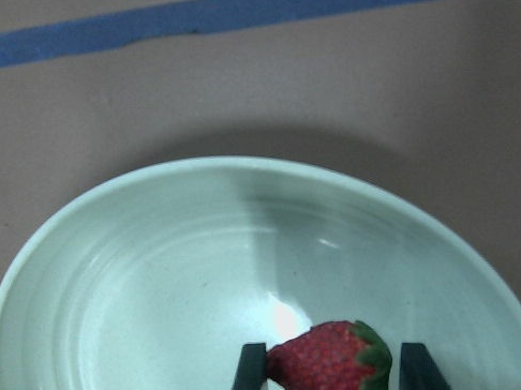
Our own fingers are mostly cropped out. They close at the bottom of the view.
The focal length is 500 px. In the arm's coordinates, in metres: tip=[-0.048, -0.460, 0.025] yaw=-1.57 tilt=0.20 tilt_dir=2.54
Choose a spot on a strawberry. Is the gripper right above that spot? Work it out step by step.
Strawberry: at (335, 368)
Going straight down, the gripper lands at: (335, 374)
Error right in the picture ~ 0.000 m
Error up in the picture ~ 0.009 m
Picture right, in the arm's axes = (cos(yaw), sin(yaw)) = (cos(-1.57), sin(-1.57)) = (0.001, -1.000)
Picture up, in the arm's axes = (-sin(yaw), cos(yaw)) = (1.000, 0.001)
Move = error right * picture right + error up * picture up = 0.000 * (0.001, -1.000) + 0.009 * (1.000, 0.001) = (0.009, 0.000) m
Goal = tip + move = (-0.048, -0.460) + (0.009, 0.000) = (-0.039, -0.460) m
Distance to move = sqrt(0.009**2 + 0.000**2) = 0.009 m
Lined up (within 0.02 m)? 0.009 < 0.02, so yes
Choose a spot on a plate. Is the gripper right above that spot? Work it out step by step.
Plate: at (184, 260)
Going straight down, the gripper lands at: (335, 374)
Error right in the picture ~ -0.053 m
Error up in the picture ~ 0.029 m
Picture right, in the arm's axes = (cos(yaw), sin(yaw)) = (cos(-1.57), sin(-1.57)) = (0.001, -1.000)
Picture up, in the arm's axes = (-sin(yaw), cos(yaw)) = (1.000, 0.001)
Move = error right * picture right + error up * picture up = -0.053 * (0.001, -1.000) + 0.029 * (1.000, 0.001) = (0.029, 0.053) m
Goal = tip + move = (-0.048, -0.460) + (0.029, 0.053) = (-0.019, -0.407) m
Distance to move = sqrt(0.029**2 + 0.053**2) = 0.060 m
Lined up (within 0.02 m)? 0.060 >= 0.02, so no
